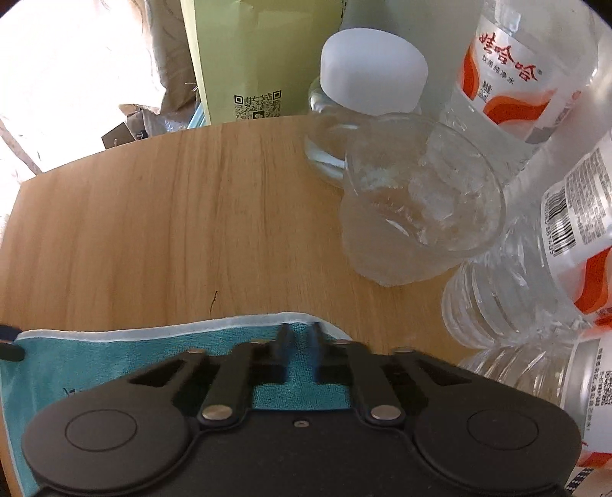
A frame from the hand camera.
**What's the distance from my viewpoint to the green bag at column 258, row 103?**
roughly 254 mm

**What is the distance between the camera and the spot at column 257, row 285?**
roughly 173 mm

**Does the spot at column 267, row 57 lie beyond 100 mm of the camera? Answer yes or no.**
yes

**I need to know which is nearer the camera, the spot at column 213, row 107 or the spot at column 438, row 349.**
the spot at column 438, row 349

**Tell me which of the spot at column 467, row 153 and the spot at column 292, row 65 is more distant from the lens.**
the spot at column 292, row 65

